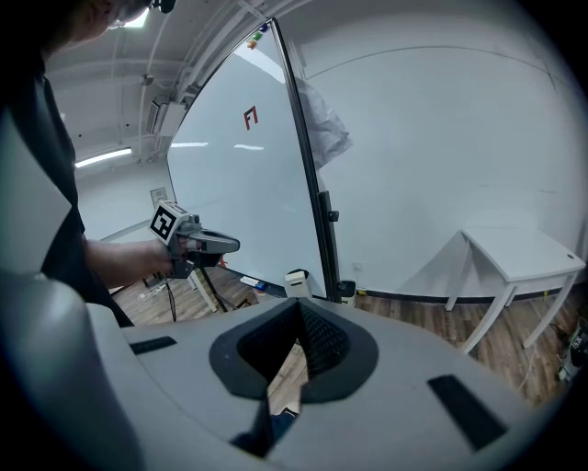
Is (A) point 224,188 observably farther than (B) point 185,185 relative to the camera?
No

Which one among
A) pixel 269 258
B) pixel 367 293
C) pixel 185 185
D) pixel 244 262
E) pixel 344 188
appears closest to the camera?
pixel 269 258

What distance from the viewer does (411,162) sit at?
0.763 m

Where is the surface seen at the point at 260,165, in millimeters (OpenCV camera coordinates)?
(-99, -191, 356)

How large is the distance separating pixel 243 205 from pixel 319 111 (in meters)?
0.355

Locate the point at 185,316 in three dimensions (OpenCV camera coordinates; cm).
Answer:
(-162.8, 121.6, 153.1)

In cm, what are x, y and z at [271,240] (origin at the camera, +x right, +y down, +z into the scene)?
(-8.0, 2.1, 44.1)

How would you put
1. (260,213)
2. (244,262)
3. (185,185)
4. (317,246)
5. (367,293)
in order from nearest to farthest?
1. (317,246)
2. (260,213)
3. (244,262)
4. (185,185)
5. (367,293)

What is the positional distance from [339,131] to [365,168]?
87.9 cm

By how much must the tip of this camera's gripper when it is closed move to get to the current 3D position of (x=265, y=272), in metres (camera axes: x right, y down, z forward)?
(-0.112, 0.100, 0.422)

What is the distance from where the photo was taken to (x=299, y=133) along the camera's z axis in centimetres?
26.9

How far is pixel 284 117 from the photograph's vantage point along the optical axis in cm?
27.0

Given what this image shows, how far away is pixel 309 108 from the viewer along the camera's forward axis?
250mm

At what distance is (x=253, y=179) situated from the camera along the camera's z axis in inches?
15.34

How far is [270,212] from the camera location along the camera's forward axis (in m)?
0.399

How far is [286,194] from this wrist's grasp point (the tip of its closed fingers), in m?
0.287

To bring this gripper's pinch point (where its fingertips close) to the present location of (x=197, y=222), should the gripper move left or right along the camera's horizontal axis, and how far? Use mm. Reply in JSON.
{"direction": "left", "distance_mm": 225}

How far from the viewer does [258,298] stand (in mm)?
1557

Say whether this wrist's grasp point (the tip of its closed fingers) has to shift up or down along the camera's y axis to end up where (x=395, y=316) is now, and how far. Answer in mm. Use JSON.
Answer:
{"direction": "down", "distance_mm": 728}

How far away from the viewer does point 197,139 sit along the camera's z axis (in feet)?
1.610

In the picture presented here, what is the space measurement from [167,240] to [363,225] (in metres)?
1.251

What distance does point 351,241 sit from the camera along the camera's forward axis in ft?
4.115

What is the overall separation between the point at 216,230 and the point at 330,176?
3.197 ft

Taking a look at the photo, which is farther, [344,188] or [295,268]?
[344,188]

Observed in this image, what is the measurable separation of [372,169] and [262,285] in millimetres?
1086

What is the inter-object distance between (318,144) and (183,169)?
2.845 feet
